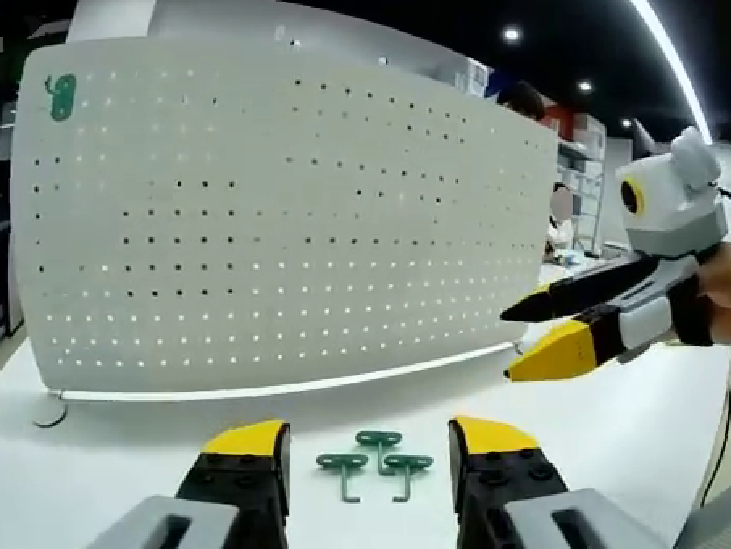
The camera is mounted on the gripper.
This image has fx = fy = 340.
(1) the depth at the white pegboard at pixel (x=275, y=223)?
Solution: 316mm
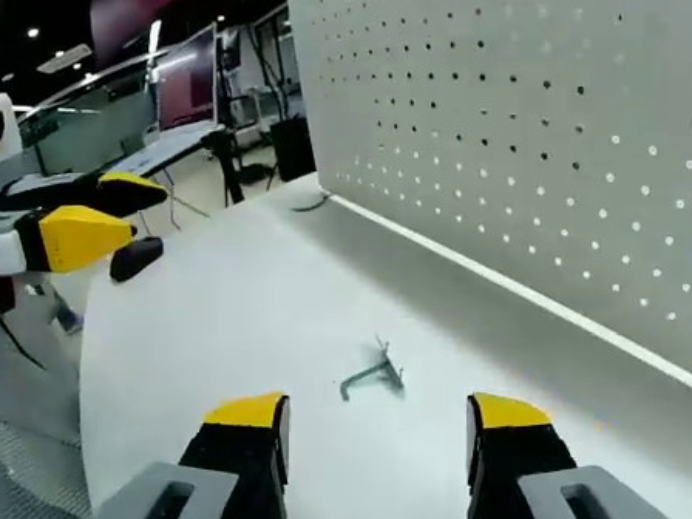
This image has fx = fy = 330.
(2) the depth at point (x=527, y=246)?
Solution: 230mm
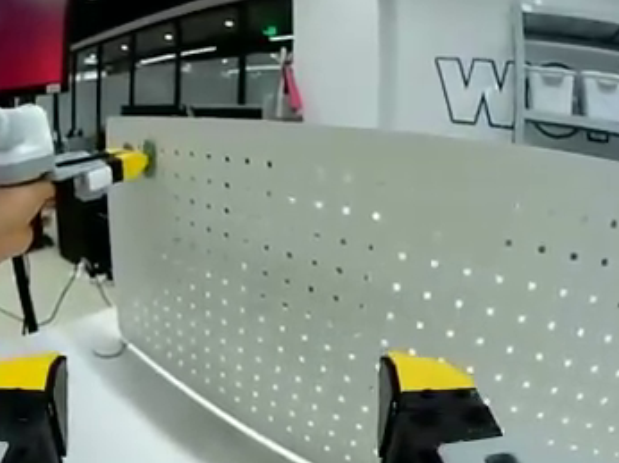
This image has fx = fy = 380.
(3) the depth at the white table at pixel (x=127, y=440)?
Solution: 372mm
